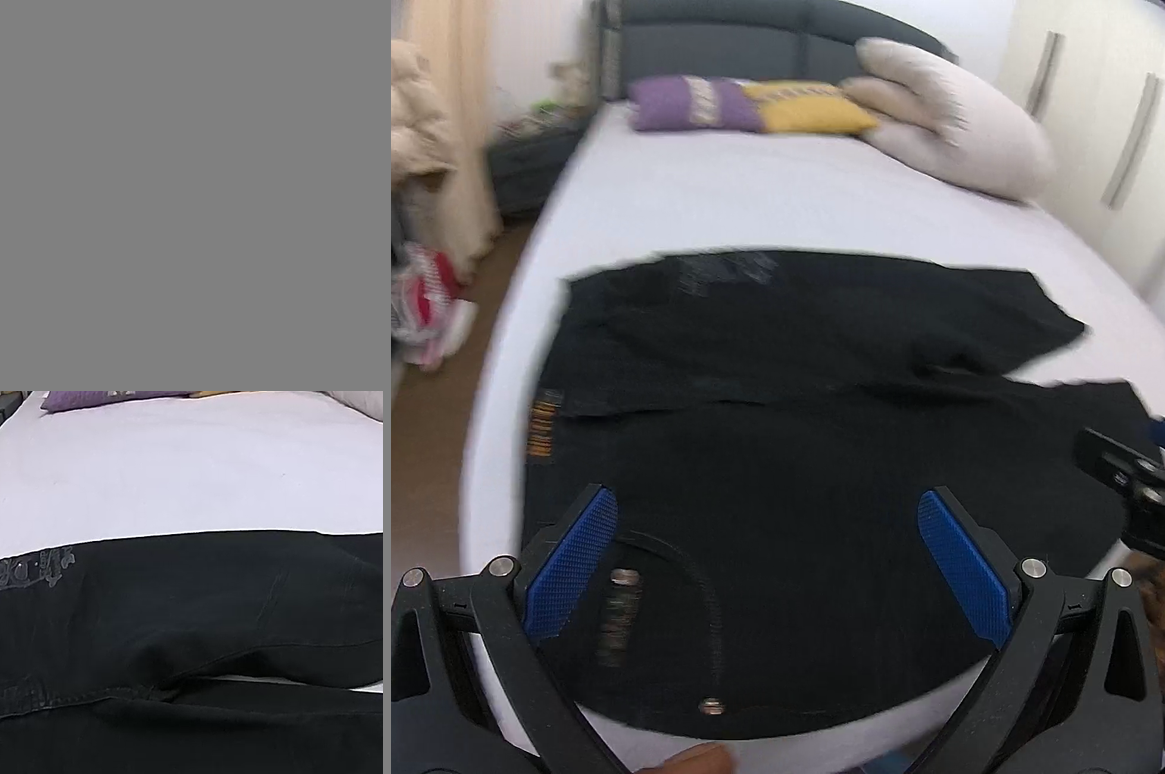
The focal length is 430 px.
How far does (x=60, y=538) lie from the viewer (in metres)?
0.50

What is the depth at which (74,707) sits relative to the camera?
27.5 centimetres

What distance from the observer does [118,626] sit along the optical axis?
13.22 inches

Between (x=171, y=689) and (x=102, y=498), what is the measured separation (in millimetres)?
371

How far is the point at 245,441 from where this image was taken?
76.3 cm

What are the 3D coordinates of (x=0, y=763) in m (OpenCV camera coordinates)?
(-0.130, 0.110, 0.241)

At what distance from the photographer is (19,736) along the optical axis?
0.26 meters

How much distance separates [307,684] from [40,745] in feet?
0.64

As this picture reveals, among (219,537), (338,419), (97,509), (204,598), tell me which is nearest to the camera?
(204,598)

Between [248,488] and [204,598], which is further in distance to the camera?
[248,488]

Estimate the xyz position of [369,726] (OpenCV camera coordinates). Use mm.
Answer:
(120, 94, 255)

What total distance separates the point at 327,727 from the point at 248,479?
1.430 ft

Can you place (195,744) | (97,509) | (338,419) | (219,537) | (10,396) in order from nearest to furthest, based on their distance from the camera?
(195,744) → (219,537) → (97,509) → (338,419) → (10,396)

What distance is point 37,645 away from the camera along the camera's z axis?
12.79 inches

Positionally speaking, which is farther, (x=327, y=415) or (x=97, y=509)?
(x=327, y=415)

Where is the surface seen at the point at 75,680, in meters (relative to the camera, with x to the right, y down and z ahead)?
(-0.085, 0.067, 0.292)

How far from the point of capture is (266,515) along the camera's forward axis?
1.717ft

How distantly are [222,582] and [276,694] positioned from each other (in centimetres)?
13.1

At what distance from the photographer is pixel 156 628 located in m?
0.33

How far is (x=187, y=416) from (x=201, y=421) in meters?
0.06

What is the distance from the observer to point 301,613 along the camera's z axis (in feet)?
1.14

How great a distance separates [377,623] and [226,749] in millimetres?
186

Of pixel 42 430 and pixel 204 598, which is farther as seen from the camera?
pixel 42 430
